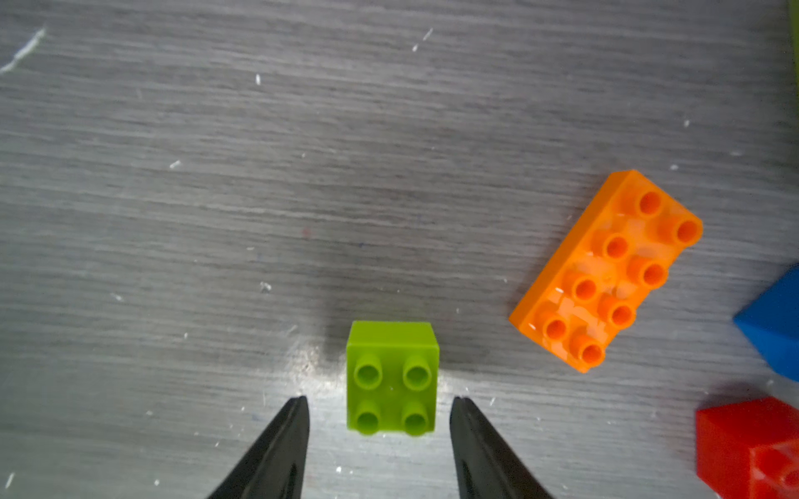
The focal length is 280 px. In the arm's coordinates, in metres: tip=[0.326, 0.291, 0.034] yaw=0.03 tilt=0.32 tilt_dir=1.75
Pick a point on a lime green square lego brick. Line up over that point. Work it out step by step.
Lime green square lego brick: pixel (391, 376)
Going straight down, the gripper lands at: (391, 410)
Offset right in the image ~ -0.001 m
Offset up in the image ~ 0.012 m
Image right, in the arm's axes = (cos(yaw), sin(yaw)) = (cos(0.03), sin(0.03)) = (1.000, 0.030)
Image up, in the arm's axes = (-sin(yaw), cos(yaw)) = (-0.030, 1.000)
Move = offset right * image right + offset up * image up = -0.001 * (1.000, 0.030) + 0.012 * (-0.030, 1.000) = (-0.001, 0.012) m
Target = tip + move = (0.326, 0.291) + (-0.001, 0.012) = (0.325, 0.303) m
Distance to move = sqrt((-0.001)**2 + 0.012**2) = 0.012 m
Already lined up (within 0.02 m)? 0.012 < 0.02, so yes
